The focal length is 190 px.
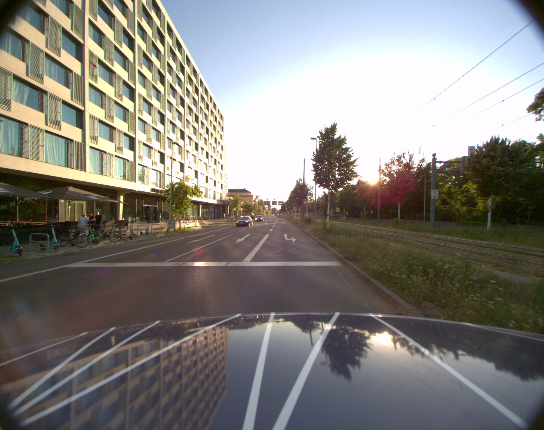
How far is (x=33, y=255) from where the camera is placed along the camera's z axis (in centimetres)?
849

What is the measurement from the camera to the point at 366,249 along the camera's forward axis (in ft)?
24.0

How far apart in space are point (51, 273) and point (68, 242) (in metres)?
5.34

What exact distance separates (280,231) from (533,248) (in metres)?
15.4

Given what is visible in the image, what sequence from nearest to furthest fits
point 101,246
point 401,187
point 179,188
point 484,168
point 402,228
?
point 101,246 → point 484,168 → point 179,188 → point 402,228 → point 401,187

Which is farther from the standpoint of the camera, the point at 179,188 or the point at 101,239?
the point at 179,188

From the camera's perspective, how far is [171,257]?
7.99m

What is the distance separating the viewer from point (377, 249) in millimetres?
7783

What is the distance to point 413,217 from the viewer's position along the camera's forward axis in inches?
1481

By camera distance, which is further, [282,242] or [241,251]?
[282,242]

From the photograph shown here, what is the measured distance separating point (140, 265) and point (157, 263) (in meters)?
0.54

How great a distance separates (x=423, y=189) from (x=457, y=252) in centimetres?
3679

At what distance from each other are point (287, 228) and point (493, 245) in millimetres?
15659

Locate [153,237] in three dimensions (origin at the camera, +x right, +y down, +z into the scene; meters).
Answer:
(-9.43, 1.58, 15.12)

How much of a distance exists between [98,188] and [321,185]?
22.8 m

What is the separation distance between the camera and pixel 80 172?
52.9ft

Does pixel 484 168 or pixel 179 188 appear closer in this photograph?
pixel 484 168

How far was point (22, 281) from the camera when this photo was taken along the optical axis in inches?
211

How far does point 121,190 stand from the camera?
73.4 feet

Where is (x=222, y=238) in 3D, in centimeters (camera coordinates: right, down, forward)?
(-377, 159, 1413)

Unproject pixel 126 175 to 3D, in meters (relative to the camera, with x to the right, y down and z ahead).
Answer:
(-16.48, -4.68, 21.42)

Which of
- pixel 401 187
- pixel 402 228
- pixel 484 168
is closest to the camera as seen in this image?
pixel 484 168

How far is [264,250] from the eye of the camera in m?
9.08
